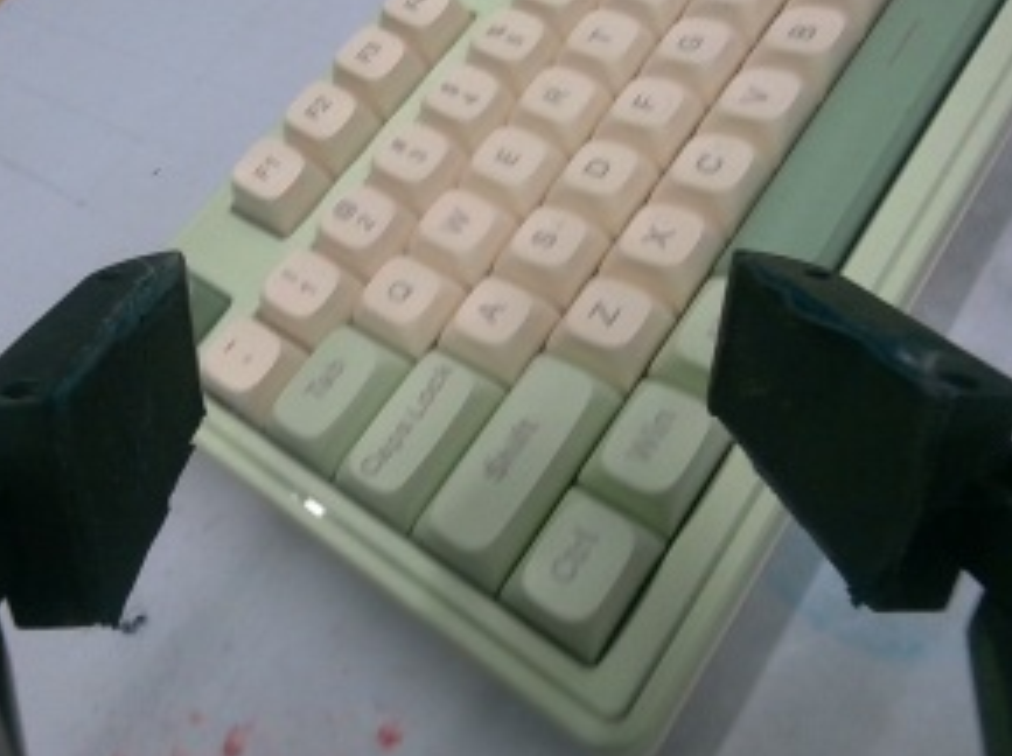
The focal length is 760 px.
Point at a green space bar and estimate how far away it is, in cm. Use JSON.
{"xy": [821, 197], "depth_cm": 13.6}
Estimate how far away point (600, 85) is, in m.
0.164
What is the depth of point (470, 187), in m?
0.162
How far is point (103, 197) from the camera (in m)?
0.249
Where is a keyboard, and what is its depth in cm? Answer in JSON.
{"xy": [621, 103], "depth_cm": 15.8}
